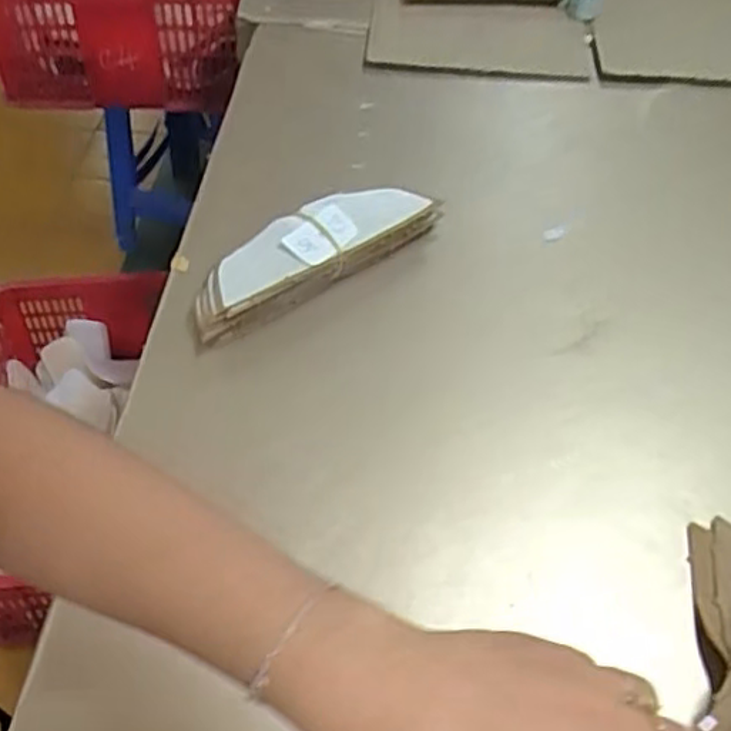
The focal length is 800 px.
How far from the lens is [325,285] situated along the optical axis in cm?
56.7

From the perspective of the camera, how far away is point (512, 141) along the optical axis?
704mm

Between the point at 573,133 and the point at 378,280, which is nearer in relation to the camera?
the point at 378,280

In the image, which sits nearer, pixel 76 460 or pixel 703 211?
pixel 76 460

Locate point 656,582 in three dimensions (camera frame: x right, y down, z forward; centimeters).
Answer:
(15.2, 11.6, 43.0)

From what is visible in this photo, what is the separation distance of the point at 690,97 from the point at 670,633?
20.98 inches

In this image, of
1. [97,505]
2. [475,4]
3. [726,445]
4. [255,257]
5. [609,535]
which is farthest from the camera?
[475,4]

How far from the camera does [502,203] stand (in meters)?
0.65

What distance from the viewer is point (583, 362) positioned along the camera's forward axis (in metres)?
0.54

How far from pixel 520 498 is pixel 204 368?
218mm

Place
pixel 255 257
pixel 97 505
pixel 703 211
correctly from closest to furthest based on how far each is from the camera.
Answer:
1. pixel 97 505
2. pixel 255 257
3. pixel 703 211

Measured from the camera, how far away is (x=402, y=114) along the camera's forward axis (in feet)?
2.44

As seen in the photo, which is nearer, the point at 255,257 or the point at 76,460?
the point at 76,460

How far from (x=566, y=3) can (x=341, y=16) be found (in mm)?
219

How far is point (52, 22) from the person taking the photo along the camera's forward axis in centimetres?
114.0

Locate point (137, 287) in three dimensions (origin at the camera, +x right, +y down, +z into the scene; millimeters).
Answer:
(-372, -123, 1304)

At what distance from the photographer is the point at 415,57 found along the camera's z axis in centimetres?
78.0

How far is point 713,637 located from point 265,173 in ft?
1.71

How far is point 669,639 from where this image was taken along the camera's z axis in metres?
0.41

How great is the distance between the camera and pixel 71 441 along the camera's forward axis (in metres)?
0.32

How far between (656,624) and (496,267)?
11.12 inches

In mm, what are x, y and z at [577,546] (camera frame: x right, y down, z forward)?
(114, 100, 442)

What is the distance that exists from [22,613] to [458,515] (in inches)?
32.94
